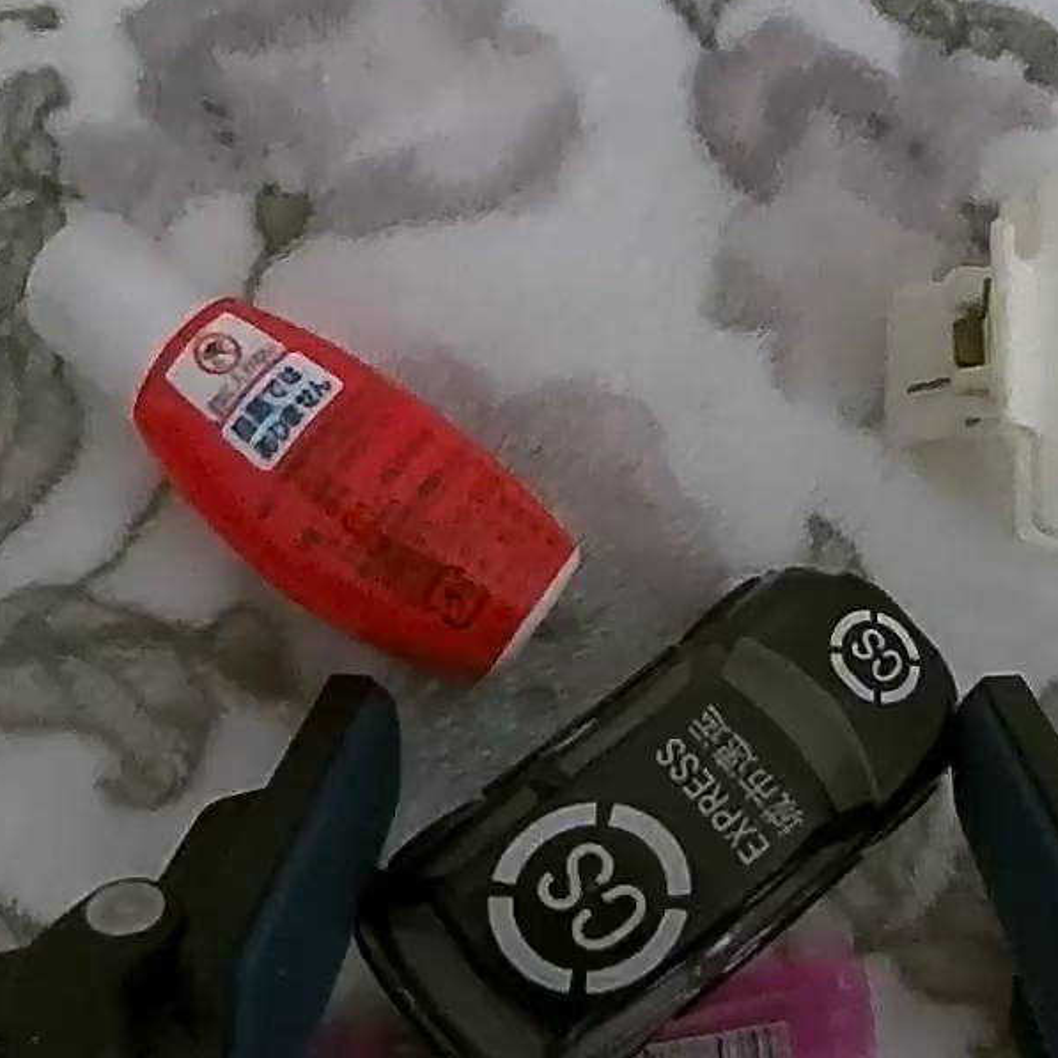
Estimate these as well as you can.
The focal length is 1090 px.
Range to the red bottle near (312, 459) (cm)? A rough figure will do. 11cm
